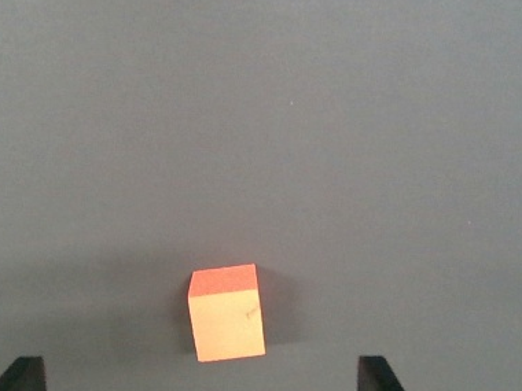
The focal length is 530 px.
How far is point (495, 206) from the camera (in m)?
0.497
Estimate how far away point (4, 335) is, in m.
0.534
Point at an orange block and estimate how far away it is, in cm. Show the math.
Pixel: (228, 312)
Endpoints: (220, 268), (230, 358)
Size in the image = √((230 − 220)² + (358 − 268)²) = 91 px
Actual size ≈ 8.2 cm
Depth = focal length × actual size ÷ size in the image = 530 × 8.2 ÷ 91 = 47.8 cm
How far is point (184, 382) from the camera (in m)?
0.541
